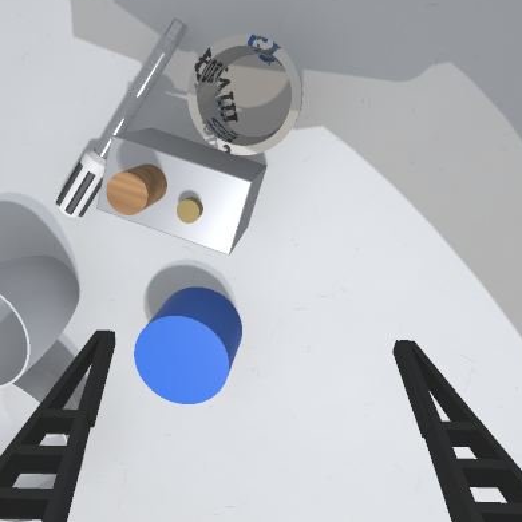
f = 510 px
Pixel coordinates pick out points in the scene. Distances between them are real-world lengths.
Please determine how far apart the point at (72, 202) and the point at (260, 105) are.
Approx. 12.0cm.
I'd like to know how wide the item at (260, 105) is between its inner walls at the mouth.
Approx. 4.5cm.
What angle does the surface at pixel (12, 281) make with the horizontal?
Approx. 88 degrees.
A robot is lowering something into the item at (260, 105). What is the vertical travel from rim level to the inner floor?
Approx. 3.4cm.
